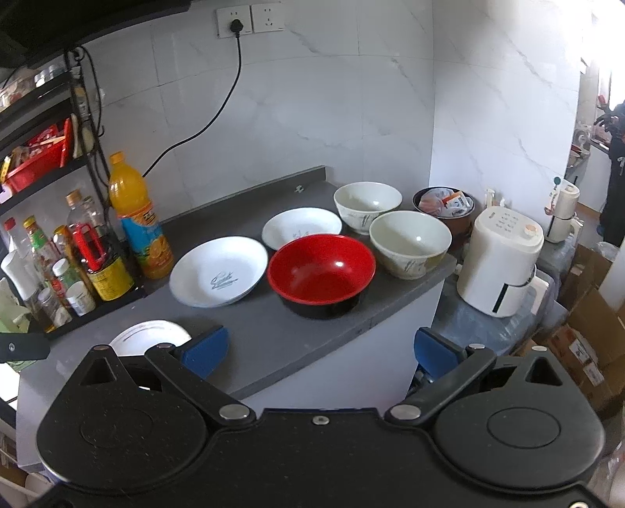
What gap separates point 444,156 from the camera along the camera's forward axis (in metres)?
1.092

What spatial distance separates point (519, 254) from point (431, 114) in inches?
28.40

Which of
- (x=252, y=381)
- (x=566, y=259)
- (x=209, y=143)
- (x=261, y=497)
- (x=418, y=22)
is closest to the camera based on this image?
(x=261, y=497)

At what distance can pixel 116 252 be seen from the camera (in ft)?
1.580

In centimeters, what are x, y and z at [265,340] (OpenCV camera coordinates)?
(-8.7, 13.2, 44.7)

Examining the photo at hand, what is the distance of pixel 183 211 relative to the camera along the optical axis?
2.345 feet

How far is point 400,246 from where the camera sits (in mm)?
580

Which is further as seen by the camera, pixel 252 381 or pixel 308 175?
pixel 308 175

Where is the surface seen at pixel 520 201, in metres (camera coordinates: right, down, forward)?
(0.727, -0.203, 0.862)

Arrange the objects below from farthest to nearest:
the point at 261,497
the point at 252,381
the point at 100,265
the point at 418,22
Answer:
the point at 418,22, the point at 100,265, the point at 252,381, the point at 261,497

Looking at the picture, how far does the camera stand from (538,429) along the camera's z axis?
0.133 feet

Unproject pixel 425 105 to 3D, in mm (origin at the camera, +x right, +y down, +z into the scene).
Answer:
(417, -601, 987)

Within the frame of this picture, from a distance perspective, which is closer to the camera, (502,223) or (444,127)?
(502,223)

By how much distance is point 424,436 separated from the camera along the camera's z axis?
4.8 cm

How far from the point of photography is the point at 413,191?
3.945 feet

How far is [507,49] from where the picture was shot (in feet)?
2.030

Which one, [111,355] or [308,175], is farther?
[308,175]

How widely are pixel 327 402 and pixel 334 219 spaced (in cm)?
40.7

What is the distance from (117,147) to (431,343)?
2.406 feet

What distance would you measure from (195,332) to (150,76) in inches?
22.56

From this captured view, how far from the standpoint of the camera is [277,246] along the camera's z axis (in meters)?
0.617

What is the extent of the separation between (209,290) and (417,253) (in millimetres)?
420

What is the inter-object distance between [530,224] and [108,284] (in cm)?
103.2
